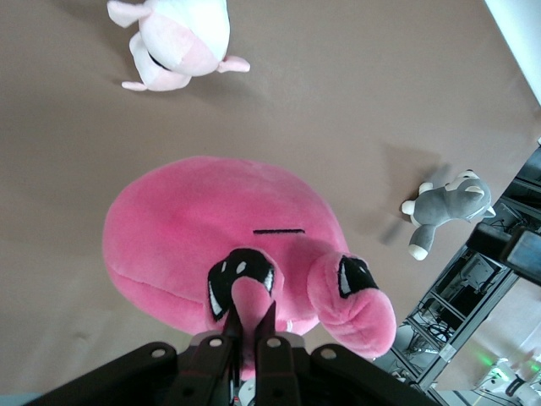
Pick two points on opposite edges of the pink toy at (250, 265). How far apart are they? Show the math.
Physical span ≈ 17.4 cm
Edges: (132, 183), (380, 355)
Span in the image = √((380 − 132)² + (355 − 183)²) = 302 px
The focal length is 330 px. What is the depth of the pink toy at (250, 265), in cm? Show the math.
Depth = focal length × physical span / span in the image = 330 × 17.4 / 302 = 19.0 cm
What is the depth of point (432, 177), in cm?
91.4
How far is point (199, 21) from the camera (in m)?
0.362
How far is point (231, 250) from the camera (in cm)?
18.6
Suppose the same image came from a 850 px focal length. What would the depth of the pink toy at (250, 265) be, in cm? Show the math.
Depth = focal length × physical span / span in the image = 850 × 17.4 / 302 = 49.0 cm
